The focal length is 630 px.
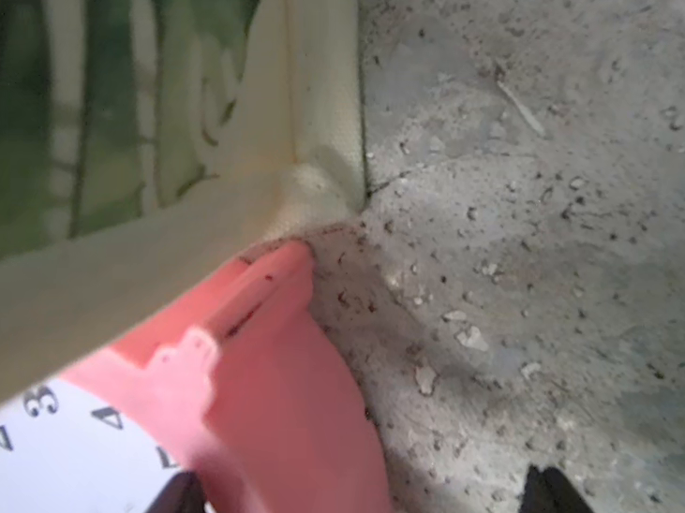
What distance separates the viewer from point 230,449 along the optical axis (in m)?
0.097

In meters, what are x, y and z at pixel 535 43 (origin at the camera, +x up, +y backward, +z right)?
(0.035, -0.106, 0.034)

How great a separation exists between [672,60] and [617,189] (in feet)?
0.073

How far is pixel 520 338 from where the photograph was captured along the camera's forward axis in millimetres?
124

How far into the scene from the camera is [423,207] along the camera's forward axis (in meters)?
0.121

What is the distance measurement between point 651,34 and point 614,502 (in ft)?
0.269

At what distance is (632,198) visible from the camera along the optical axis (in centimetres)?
11.0

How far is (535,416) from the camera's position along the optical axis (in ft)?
0.418

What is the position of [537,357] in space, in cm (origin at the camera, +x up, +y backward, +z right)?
(-1.7, -12.4, 3.7)

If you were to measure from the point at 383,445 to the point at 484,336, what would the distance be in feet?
0.104

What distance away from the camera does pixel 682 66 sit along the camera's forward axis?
101 millimetres

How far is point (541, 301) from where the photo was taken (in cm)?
12.0

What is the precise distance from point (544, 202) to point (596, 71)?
0.077 feet

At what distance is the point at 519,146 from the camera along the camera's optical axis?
0.369 feet

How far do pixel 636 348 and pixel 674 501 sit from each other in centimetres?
2.8

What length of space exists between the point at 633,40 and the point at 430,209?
45 millimetres

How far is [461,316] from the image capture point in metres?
0.126

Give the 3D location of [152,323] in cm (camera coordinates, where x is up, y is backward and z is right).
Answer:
(-0.8, -9.8, -2.8)
